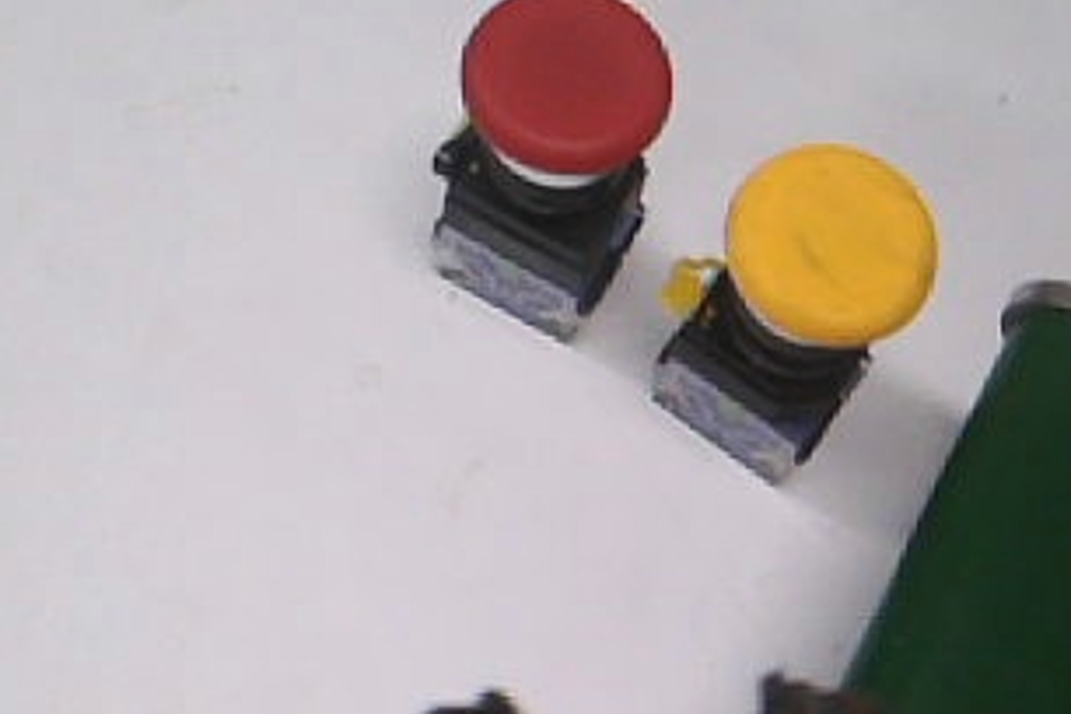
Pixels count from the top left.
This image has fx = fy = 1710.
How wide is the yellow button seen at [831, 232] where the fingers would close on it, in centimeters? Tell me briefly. Looks like 3.7 cm.
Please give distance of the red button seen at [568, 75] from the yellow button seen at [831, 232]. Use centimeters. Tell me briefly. Somewhere around 5.5 cm.
